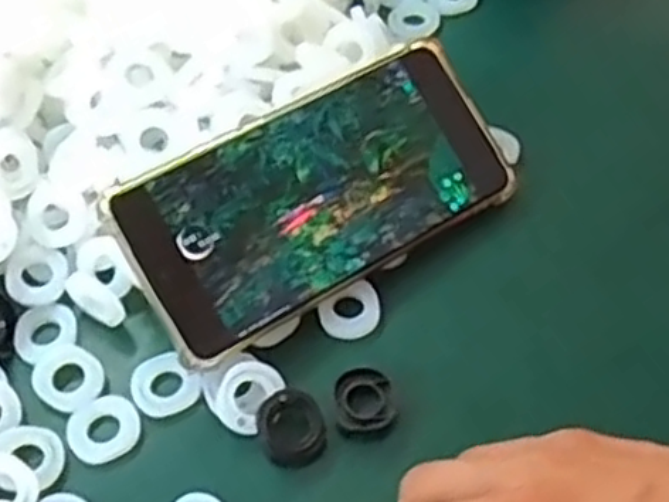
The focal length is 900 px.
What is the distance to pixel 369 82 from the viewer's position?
0.389 metres

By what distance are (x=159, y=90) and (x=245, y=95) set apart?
39 mm

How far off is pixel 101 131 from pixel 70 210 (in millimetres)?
38

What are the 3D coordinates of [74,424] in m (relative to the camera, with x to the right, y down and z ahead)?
(-0.099, 0.066, 0.343)

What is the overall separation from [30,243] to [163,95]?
0.086 meters

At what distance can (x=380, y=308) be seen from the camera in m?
0.373

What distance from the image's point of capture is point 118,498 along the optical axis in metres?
0.328

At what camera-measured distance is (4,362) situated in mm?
356

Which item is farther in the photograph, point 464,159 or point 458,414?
point 464,159

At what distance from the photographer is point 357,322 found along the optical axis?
1.208 ft

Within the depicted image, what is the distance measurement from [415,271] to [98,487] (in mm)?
155

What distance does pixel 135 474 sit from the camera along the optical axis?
33.5cm

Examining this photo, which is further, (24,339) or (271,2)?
(271,2)

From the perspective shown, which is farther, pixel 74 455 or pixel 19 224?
pixel 19 224

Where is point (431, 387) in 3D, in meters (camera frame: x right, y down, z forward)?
(0.038, 0.053, 0.353)

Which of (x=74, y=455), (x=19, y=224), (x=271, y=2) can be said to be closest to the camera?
(x=74, y=455)

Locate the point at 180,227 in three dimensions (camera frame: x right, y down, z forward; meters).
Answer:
(-0.060, -0.009, 0.348)

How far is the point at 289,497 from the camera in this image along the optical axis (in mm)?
328

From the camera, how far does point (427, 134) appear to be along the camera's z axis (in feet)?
1.286

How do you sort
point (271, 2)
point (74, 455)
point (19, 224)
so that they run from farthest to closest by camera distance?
point (271, 2)
point (19, 224)
point (74, 455)

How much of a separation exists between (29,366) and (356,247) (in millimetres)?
139

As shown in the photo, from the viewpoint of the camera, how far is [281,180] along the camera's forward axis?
36.5 cm
